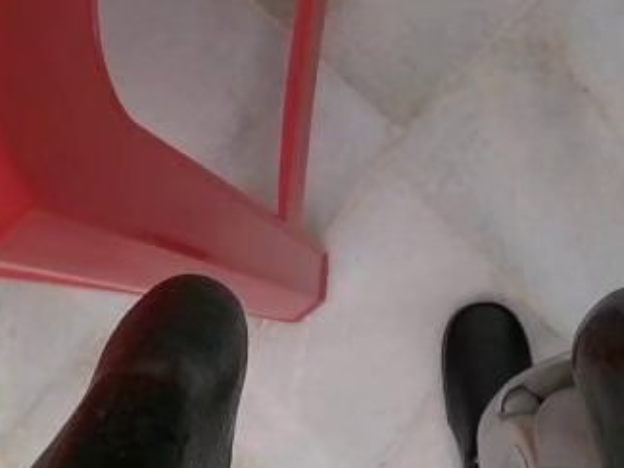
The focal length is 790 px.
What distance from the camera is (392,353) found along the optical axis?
2.064ft

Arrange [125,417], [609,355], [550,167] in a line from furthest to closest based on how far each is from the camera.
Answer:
[550,167]
[609,355]
[125,417]

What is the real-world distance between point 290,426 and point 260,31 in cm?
32.4

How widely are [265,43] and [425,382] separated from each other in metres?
0.304

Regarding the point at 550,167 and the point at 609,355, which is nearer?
the point at 609,355

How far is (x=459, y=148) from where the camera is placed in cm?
63.2

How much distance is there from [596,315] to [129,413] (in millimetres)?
61

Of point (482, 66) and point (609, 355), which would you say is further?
point (482, 66)

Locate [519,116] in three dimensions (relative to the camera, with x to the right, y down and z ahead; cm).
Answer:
(16.6, -9.3, 62.6)

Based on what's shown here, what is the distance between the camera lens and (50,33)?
9.82 inches

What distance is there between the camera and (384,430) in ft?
2.054

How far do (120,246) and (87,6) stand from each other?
0.295 ft

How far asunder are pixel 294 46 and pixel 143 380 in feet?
1.553

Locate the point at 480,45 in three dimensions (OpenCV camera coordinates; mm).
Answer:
(136, -150, 634)

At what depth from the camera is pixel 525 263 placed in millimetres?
619

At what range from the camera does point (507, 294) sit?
0.619 m

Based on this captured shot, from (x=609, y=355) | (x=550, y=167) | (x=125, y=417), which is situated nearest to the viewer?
(x=125, y=417)

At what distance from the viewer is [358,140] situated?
0.644 metres

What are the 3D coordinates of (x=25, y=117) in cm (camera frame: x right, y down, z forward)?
(-8.5, -3.4, 24.2)

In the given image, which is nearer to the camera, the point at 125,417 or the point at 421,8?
the point at 125,417

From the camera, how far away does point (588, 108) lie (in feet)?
2.030

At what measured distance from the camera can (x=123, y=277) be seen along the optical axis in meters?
0.340

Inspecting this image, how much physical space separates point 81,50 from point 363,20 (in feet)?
1.366
